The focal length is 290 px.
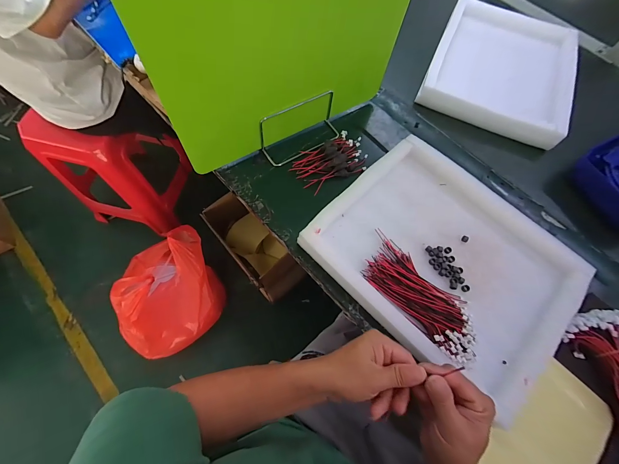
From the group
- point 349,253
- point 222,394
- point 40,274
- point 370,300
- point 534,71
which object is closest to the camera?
point 222,394

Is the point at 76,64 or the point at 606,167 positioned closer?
the point at 606,167

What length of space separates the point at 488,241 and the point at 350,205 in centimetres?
22.7

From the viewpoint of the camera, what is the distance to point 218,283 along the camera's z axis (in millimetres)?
1093

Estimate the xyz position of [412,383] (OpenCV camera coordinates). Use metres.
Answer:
(0.103, 0.152, 0.289)

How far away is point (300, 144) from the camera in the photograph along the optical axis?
0.550 meters

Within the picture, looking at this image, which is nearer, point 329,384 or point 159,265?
point 329,384

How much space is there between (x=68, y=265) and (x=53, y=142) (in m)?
0.525

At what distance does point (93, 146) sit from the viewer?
0.846 m

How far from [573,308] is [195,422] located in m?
0.506

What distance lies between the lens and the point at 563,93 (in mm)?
585

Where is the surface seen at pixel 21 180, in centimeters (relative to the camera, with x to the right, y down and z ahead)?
(-127.6, -22.8, 128.2)

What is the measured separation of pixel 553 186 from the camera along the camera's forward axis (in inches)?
21.87

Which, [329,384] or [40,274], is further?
[40,274]

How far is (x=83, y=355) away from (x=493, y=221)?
131.4 cm

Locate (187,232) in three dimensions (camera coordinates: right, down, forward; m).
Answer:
(-0.445, 0.001, 1.051)

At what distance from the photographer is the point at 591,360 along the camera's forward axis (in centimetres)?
38.7

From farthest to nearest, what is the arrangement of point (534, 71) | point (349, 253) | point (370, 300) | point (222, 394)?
point (534, 71), point (349, 253), point (370, 300), point (222, 394)

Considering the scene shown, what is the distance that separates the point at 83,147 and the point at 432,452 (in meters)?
1.089

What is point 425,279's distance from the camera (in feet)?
1.438

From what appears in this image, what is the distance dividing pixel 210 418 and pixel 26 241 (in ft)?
4.440

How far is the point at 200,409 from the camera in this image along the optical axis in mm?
316

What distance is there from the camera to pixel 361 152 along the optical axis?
543mm
